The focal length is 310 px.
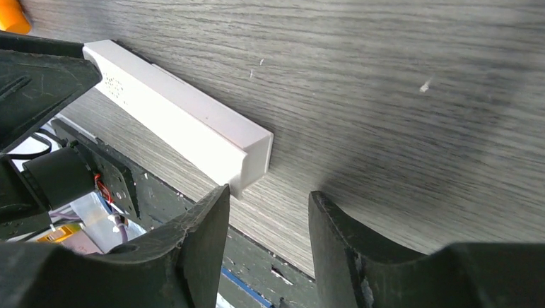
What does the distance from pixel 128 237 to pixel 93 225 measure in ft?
0.676

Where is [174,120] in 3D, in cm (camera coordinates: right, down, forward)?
(-5.2, -1.8, 16.3)

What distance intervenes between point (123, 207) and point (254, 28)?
31.3cm

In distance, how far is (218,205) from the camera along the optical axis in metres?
0.122

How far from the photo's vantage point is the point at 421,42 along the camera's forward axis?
0.093 metres

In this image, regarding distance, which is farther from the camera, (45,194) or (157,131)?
(45,194)

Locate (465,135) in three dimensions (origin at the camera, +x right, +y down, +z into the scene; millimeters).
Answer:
(61, -6, 96)

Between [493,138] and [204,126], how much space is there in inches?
4.52

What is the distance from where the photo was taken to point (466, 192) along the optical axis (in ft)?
0.339

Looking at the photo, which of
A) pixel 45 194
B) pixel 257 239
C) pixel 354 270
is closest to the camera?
pixel 354 270

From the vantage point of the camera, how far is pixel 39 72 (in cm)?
18.3

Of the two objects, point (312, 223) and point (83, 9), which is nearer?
point (312, 223)

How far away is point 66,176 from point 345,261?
37.2 cm

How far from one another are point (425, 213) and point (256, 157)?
7.7cm

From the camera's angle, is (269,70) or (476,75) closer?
(476,75)

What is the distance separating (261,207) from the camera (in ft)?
0.620

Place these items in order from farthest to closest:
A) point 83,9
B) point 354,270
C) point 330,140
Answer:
point 83,9 → point 330,140 → point 354,270

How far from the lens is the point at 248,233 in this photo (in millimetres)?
214

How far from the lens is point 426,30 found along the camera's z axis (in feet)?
0.300

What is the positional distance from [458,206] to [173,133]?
0.453 feet

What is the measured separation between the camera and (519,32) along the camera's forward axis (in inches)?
3.07

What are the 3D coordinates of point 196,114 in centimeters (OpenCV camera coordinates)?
(-3.8, -2.0, 15.4)

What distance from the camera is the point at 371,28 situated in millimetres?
101
